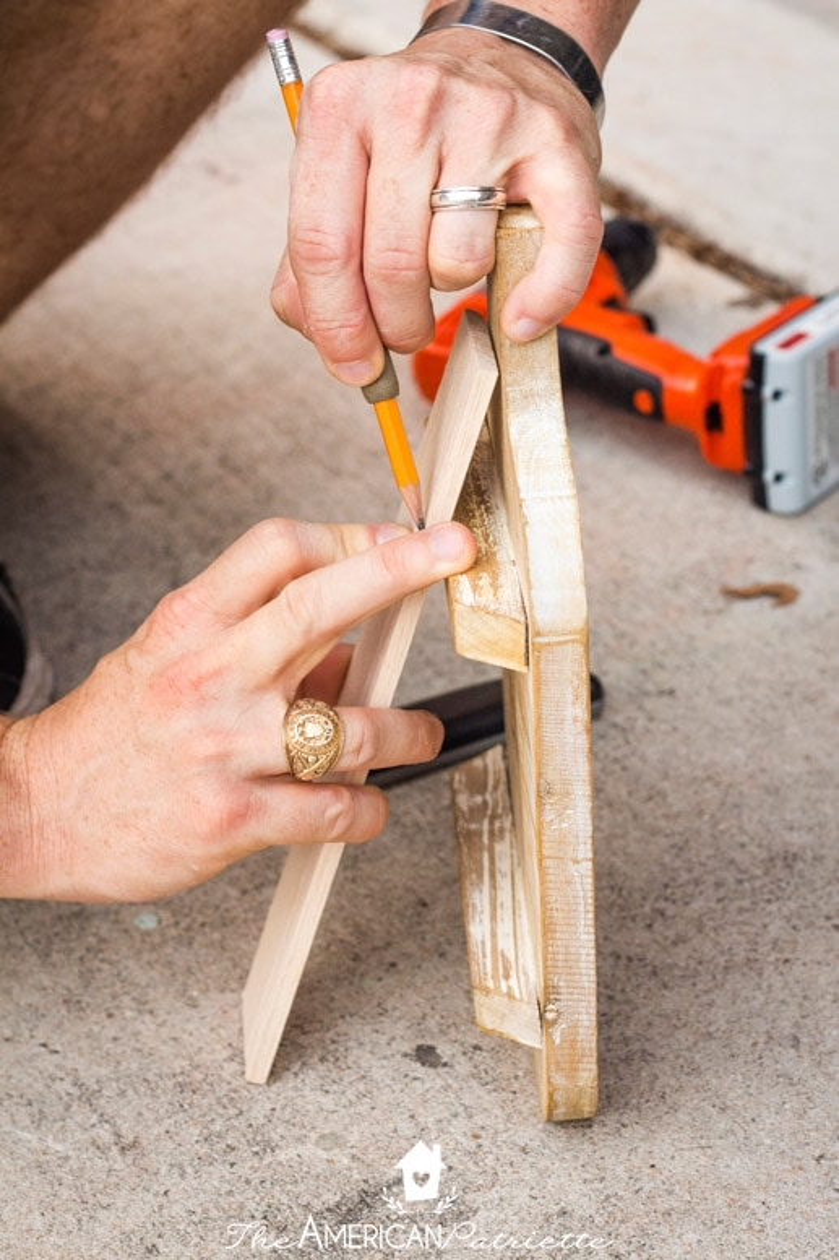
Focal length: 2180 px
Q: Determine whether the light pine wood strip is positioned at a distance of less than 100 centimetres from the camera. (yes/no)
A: Yes.
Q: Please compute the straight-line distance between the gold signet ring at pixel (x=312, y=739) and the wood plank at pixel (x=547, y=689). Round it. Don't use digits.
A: Seven centimetres.
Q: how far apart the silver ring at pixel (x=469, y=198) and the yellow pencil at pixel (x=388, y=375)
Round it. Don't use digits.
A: Six centimetres.
